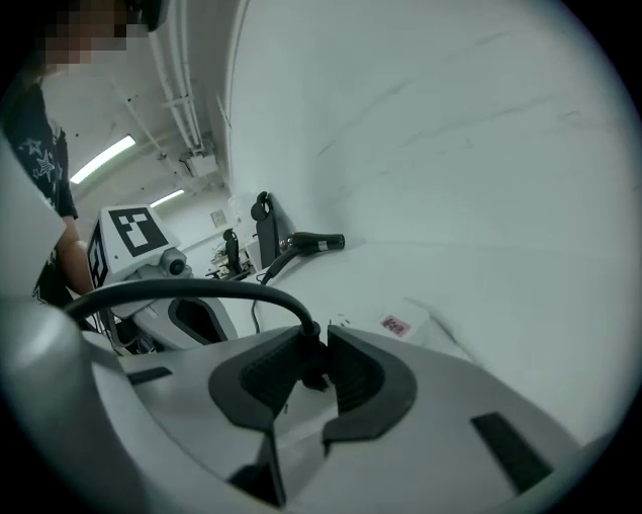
Looking through the camera, the black hair dryer at (311, 241) is about 48.7 centimetres away.
Of the two, point (392, 152) and the black plug at (313, 361), the farther is point (392, 152).
The distance from the camera to point (222, 156) is 237.3 centimetres.
Point (250, 229) is more remote from the camera than point (445, 305) by 123.7 centimetres.
As the crow flies, point (361, 189) to the black hair dryer at (311, 241) is 21.7 centimetres.
